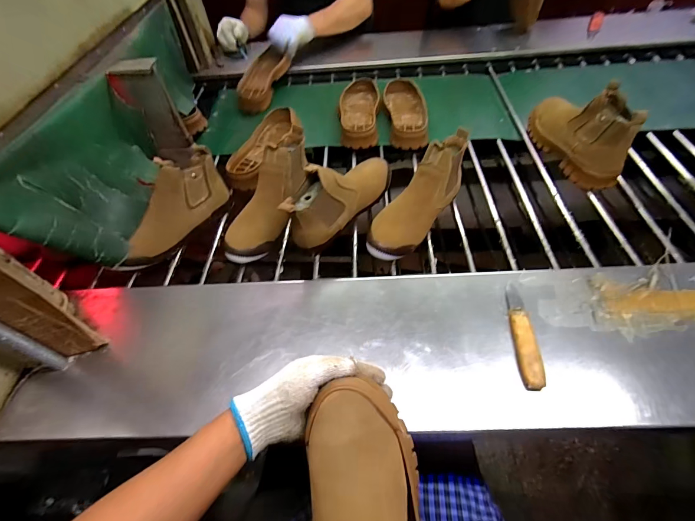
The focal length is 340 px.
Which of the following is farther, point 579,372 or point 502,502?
point 502,502

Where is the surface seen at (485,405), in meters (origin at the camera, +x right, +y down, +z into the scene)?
(0.180, 0.189, 0.440)

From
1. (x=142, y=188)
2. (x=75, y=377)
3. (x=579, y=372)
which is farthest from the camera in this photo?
(x=142, y=188)

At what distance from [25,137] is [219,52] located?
0.860m

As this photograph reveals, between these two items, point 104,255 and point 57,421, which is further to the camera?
point 104,255

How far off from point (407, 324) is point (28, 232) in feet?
1.920

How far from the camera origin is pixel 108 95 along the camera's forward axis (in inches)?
26.54

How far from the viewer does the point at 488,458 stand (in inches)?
40.09

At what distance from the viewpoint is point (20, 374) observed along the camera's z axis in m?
0.494

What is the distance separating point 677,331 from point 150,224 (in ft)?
2.861

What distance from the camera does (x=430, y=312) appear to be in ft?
1.715

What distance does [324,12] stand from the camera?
1.067m

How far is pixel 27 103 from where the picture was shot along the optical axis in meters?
0.528

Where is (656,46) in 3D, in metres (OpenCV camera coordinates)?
(0.982, -0.678, 1.070)

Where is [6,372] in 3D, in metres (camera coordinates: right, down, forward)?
(-0.482, 0.158, 0.478)

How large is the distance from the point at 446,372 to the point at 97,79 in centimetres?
82.3

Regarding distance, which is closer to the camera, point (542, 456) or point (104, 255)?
point (104, 255)

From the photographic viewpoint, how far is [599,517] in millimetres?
910

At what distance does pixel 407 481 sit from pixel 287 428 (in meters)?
0.142

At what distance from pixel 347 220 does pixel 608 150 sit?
20.85 inches

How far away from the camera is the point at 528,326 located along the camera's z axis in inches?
18.94

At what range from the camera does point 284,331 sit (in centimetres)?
52.0

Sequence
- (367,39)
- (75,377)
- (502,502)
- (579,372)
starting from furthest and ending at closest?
(367,39), (502,502), (75,377), (579,372)
